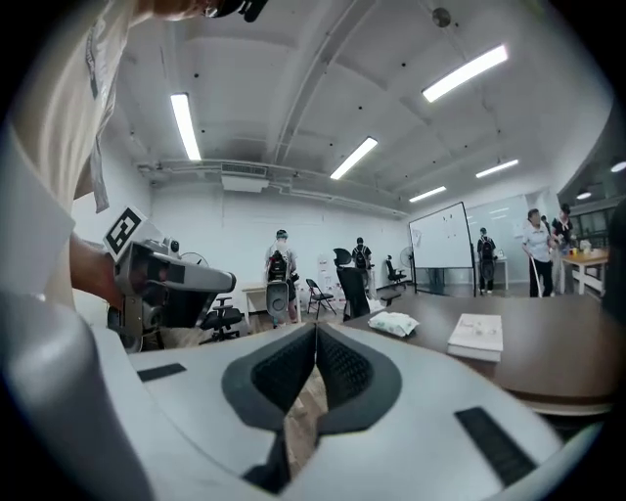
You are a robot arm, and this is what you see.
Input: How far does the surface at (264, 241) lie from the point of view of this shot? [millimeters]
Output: It's roughly 3325mm from the lens.
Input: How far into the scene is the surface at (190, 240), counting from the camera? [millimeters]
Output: About 2605mm from the camera.
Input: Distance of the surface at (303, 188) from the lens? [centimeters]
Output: Close to 364.1cm.
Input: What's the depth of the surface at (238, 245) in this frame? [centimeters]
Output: The surface at (238, 245) sits about 306.2cm away.
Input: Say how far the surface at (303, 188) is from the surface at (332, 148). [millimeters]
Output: Around 1207mm, point to point.
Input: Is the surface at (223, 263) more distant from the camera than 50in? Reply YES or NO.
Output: YES
